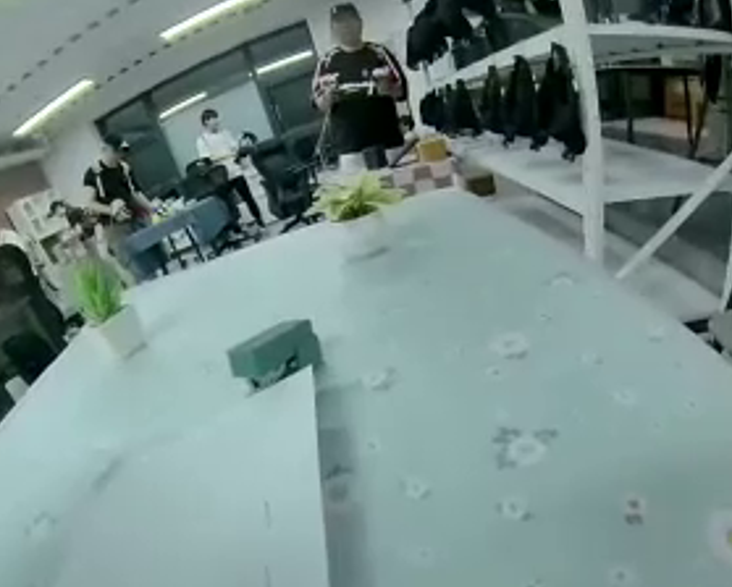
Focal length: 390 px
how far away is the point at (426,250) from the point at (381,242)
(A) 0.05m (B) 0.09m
A
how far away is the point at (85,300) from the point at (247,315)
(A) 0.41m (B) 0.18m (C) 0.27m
B
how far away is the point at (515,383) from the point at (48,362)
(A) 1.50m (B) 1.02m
A
